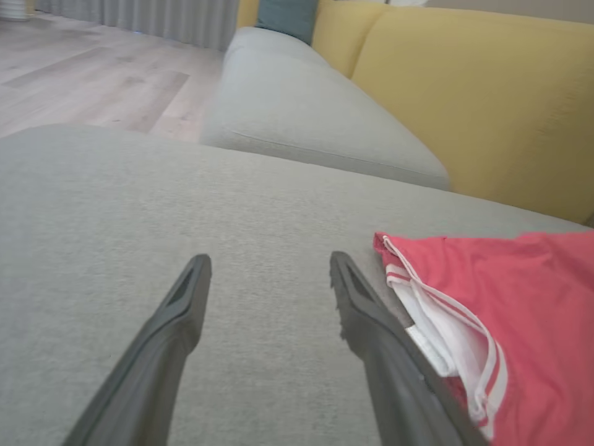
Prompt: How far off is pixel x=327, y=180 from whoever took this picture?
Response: Approx. 394 millimeters.

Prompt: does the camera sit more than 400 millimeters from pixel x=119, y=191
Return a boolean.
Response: False

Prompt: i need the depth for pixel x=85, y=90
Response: Approx. 1413 millimeters.

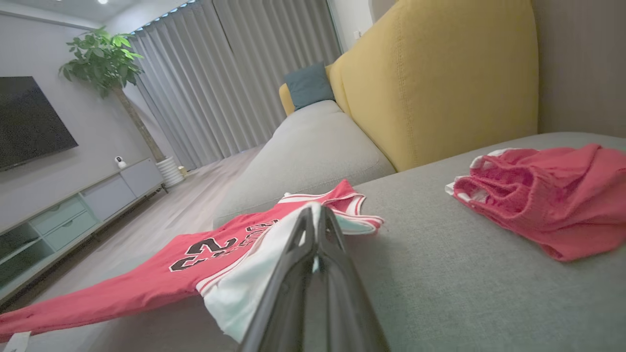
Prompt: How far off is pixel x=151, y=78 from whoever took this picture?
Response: Approx. 3459 millimeters.

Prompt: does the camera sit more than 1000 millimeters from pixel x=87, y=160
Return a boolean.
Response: True

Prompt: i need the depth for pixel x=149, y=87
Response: Approx. 3507 millimeters.

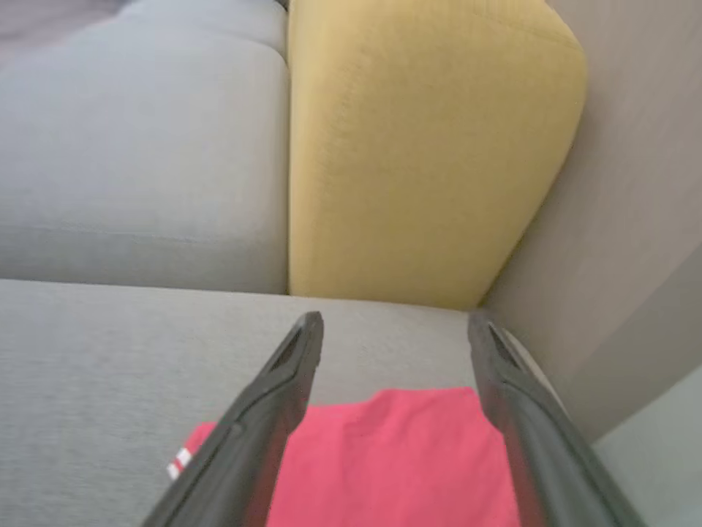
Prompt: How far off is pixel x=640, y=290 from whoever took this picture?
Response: Approx. 334 millimeters.

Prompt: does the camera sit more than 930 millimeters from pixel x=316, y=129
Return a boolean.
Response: False

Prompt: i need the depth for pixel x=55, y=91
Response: Approx. 668 millimeters.

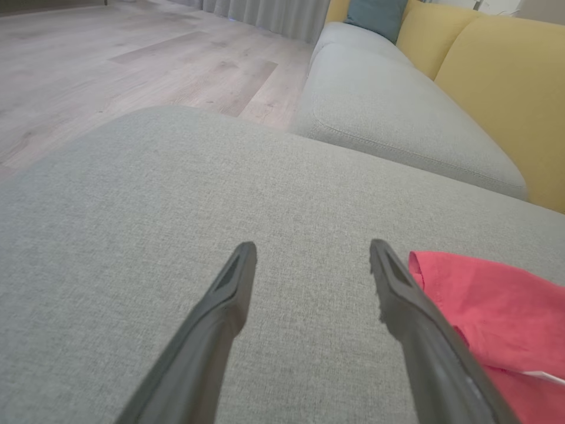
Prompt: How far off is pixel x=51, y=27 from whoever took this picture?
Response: Approx. 1736 millimeters.

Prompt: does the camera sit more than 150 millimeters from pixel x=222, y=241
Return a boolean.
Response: True

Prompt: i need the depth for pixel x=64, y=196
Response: Approx. 244 millimeters.

